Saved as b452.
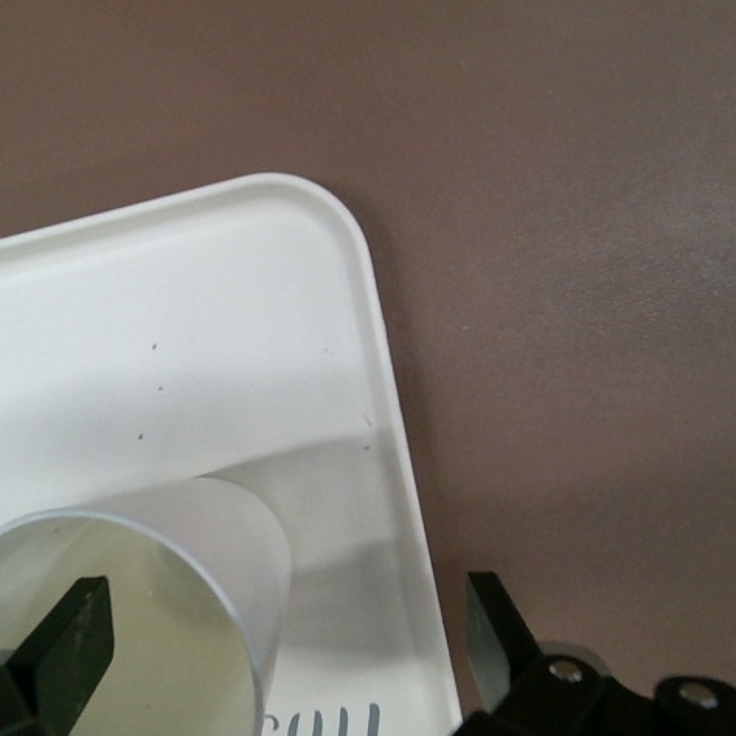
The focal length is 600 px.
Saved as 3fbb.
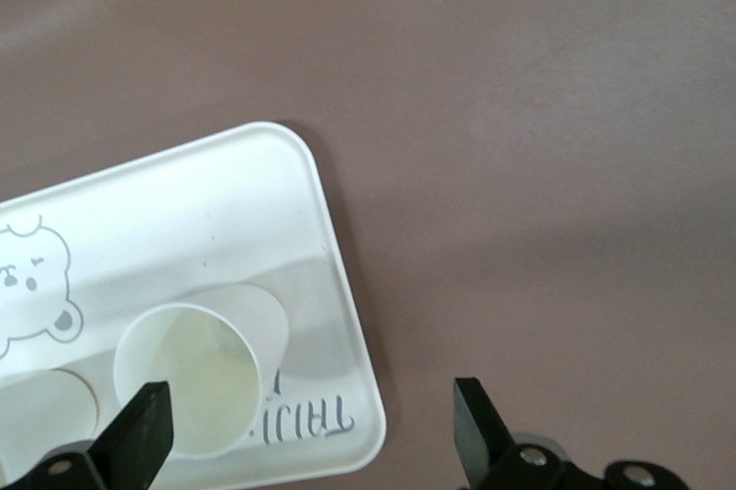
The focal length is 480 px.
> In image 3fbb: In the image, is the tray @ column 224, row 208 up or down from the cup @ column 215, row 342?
Up.
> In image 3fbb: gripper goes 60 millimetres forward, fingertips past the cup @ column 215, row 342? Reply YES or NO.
NO.
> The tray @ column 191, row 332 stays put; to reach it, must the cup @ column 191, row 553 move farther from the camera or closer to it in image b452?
Farther.
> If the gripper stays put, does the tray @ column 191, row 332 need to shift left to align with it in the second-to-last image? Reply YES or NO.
NO.
